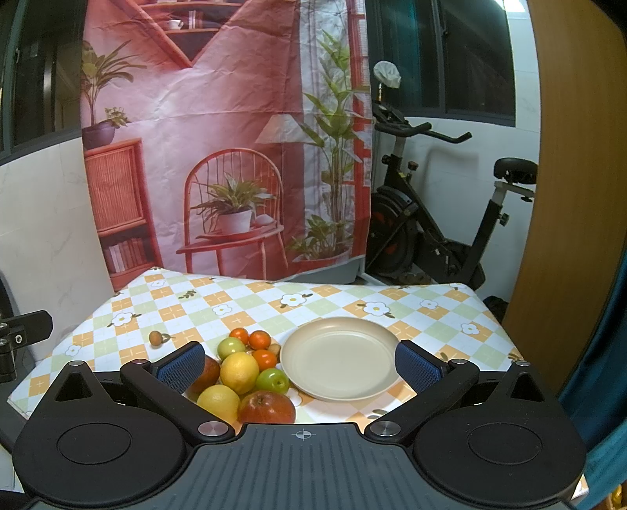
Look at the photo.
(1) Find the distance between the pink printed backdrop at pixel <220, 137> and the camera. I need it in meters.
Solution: Around 0.955 meters.
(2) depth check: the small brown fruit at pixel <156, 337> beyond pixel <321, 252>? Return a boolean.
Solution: False
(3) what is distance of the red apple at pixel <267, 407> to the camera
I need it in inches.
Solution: Around 12.3 inches.
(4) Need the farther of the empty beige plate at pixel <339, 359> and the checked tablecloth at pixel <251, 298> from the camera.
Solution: The checked tablecloth is farther.
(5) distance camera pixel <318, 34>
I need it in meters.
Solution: About 0.953 meters from the camera.
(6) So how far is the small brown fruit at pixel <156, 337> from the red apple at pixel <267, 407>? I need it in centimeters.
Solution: It's about 29.2 centimeters.
